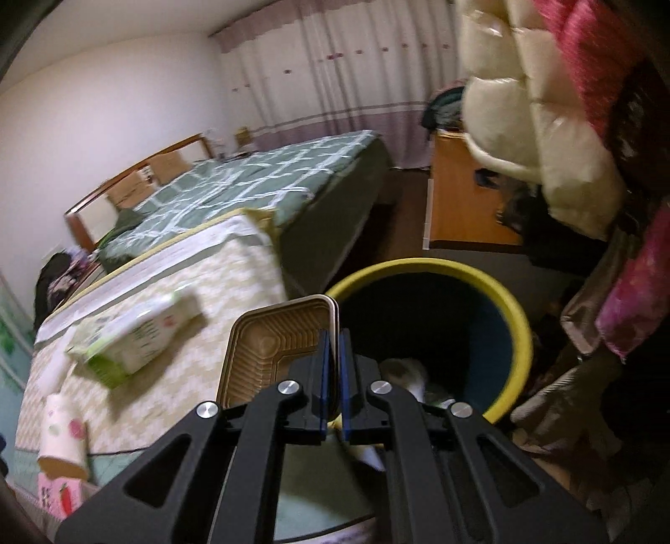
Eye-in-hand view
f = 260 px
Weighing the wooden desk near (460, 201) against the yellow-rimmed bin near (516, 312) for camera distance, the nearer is the yellow-rimmed bin.
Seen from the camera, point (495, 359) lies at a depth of 24.0 centimetres.
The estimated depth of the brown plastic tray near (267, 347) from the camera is 14.8 centimetres.
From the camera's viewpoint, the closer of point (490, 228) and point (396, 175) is point (490, 228).
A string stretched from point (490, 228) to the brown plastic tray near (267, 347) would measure 61.9 centimetres.
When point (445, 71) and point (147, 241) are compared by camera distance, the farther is point (445, 71).
